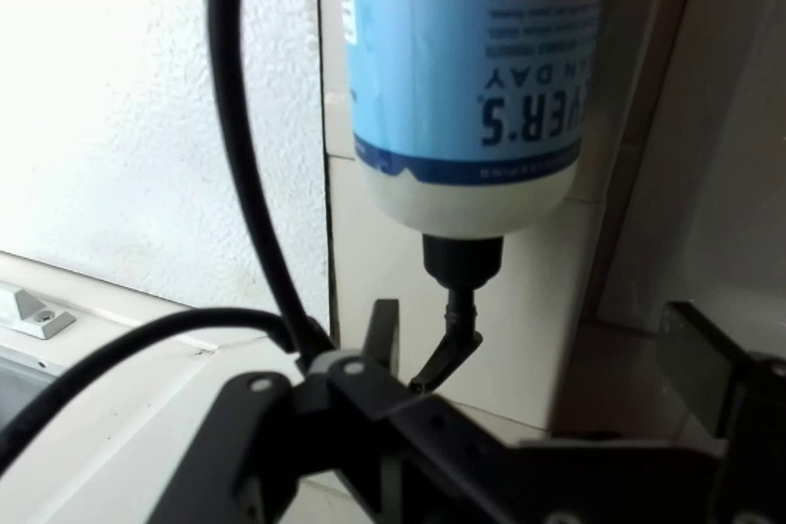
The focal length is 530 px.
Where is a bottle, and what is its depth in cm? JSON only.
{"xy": [469, 68], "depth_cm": 10.7}
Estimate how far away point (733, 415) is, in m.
0.095
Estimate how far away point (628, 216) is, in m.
0.281
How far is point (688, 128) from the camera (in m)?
0.252
